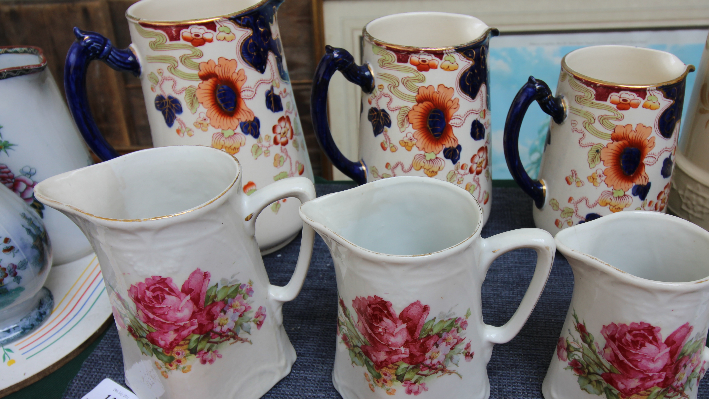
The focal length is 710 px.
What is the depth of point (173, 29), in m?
0.554
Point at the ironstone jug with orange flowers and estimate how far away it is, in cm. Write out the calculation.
Location: (207, 86)
Endpoints: (127, 11), (311, 178)
Span in pixels = √((311 − 127)² + (178 − 11)²) = 248 px
Physical span ≈ 20.6 cm
Distance = focal length × physical span ÷ span in pixels = 710 × 20.6 ÷ 248 = 59.0 cm
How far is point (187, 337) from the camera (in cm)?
49.3
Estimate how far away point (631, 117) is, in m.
0.565
